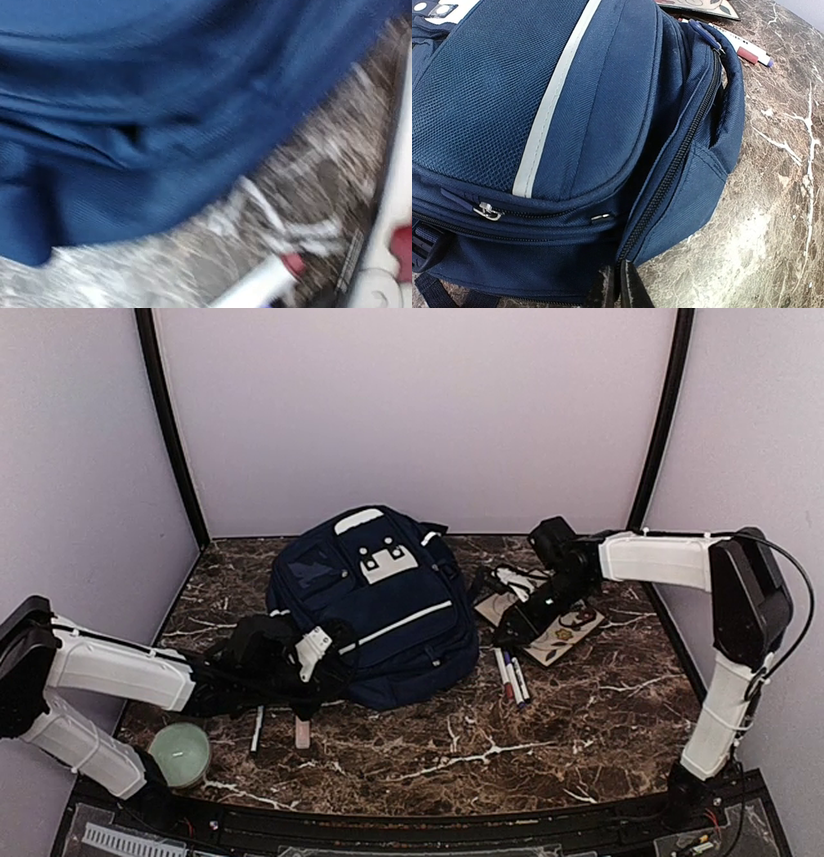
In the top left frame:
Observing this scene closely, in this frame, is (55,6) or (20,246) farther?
(20,246)

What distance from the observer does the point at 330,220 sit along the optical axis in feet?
0.510

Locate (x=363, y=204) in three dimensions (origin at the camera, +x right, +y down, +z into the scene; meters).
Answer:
(0.068, 0.021, 0.154)

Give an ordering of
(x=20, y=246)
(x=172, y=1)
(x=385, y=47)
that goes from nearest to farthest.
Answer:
1. (x=172, y=1)
2. (x=20, y=246)
3. (x=385, y=47)

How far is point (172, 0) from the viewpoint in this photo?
10.0 cm

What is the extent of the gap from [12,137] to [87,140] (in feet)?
0.088

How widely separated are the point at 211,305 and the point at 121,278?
4.3cm

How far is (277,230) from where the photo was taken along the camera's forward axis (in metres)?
0.158

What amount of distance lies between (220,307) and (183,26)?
11.3cm

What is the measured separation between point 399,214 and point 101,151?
0.375 feet

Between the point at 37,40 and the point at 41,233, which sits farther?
the point at 41,233

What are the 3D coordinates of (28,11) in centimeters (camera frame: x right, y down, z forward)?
(-5.4, -4.5, 10.4)

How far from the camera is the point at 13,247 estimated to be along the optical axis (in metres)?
0.127

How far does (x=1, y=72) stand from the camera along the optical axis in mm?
112

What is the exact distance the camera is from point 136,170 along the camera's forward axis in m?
0.130

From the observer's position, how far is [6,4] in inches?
4.13

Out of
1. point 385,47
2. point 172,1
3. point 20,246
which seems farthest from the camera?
point 385,47

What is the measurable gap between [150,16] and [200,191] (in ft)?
0.211

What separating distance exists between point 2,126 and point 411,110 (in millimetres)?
152

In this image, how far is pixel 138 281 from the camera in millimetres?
165

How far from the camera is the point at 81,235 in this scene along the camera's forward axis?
13.8 centimetres

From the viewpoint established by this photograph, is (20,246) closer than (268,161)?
Yes

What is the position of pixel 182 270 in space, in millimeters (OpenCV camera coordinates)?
(-9, 51, 163)
